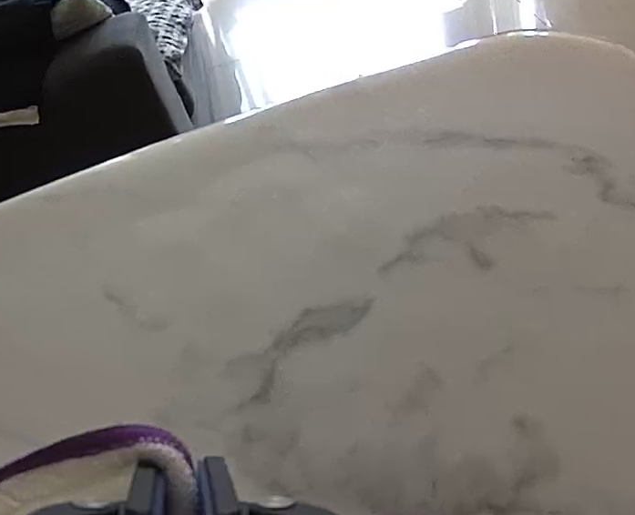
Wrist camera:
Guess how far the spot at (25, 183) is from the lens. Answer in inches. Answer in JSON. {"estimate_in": 41.1}
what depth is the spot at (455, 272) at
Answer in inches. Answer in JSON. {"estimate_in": 10.2}
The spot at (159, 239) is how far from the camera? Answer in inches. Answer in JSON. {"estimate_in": 12.4}
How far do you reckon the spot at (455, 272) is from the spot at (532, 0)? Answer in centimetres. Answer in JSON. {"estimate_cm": 202.7}
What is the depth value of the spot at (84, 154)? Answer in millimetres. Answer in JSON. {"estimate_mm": 1067}
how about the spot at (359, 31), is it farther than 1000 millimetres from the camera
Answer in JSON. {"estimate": true}
